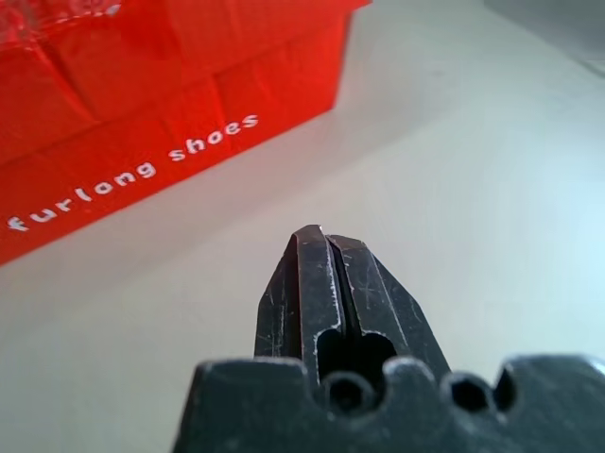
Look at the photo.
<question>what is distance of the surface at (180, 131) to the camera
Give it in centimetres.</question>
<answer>17.6 cm</answer>
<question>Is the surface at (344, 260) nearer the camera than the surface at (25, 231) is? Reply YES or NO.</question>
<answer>YES</answer>
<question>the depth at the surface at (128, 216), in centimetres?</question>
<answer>18.6 cm</answer>
